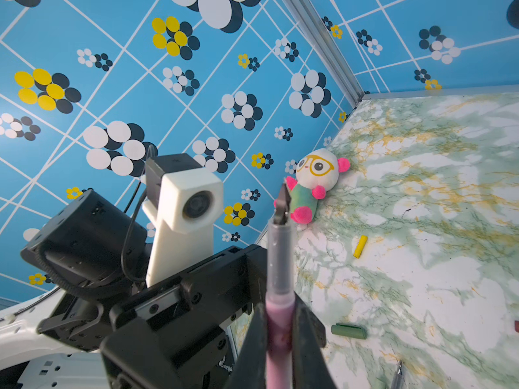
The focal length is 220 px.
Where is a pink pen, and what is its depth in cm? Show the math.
Pixel: (281, 294)
Endpoints: (266, 288), (293, 288)
Apparent size = 293 − 266 = 27 px
Actual size ≈ 1.0 cm
Distance = focal length × actual size / apparent size = 220 × 1.0 / 27 = 8.1 cm
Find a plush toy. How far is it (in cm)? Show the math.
Pixel: (320, 168)
Endpoints: (296, 172), (325, 193)
Apparent size = √((325 − 296)² + (193 − 172)²) = 36 px
Actual size ≈ 8.9 cm
Distance = focal length × actual size / apparent size = 220 × 8.9 / 36 = 54.4 cm
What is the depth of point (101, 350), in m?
0.11
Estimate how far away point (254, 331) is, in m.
0.07
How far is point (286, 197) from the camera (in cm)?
8.0
